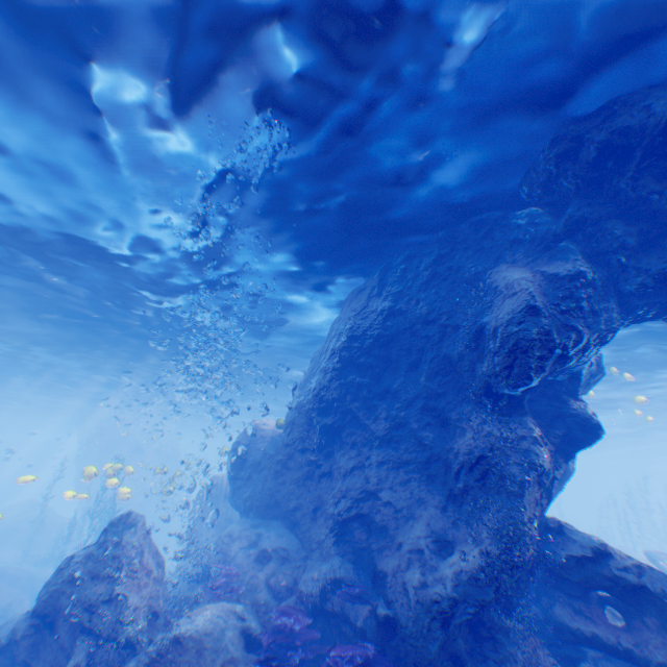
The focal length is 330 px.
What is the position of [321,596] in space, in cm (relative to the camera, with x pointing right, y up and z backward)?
(-30, -666, -845)

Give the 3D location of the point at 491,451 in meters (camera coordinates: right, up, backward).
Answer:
(3.50, -2.62, -7.39)

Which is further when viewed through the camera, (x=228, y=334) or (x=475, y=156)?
(x=228, y=334)

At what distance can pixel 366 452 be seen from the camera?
9852 mm

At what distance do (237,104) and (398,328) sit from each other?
6848mm

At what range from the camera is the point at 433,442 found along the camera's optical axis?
8.81 m

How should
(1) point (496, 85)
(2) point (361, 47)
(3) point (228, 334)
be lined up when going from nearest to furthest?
(2) point (361, 47) → (1) point (496, 85) → (3) point (228, 334)

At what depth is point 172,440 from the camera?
133 feet

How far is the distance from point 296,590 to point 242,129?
11.2 meters

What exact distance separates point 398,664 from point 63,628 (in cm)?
752

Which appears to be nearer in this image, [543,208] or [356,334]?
[543,208]

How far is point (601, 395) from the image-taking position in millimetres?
24109

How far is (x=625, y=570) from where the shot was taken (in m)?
6.29

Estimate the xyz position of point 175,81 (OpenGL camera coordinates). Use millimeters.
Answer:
(-2940, 4687, -6211)

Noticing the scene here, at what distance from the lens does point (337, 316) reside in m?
12.1

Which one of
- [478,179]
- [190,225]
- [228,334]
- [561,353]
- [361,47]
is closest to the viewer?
[361,47]

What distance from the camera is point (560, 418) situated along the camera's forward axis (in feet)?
27.5

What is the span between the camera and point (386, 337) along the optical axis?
10.3 meters

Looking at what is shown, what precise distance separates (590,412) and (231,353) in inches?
644

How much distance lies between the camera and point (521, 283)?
727cm

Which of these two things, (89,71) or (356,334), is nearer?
(89,71)

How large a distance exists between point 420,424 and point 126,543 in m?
8.32

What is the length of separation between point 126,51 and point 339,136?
399cm
